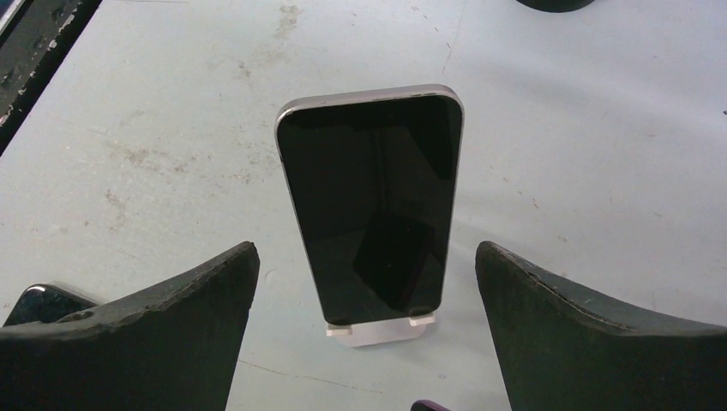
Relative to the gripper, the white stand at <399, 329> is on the right.
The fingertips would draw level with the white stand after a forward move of 1.8 cm.
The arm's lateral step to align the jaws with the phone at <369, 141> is 0.2 cm right.
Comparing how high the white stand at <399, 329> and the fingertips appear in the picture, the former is lower.
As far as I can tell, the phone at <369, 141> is 13.9 cm from the camera.
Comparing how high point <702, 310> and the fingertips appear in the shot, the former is lower.
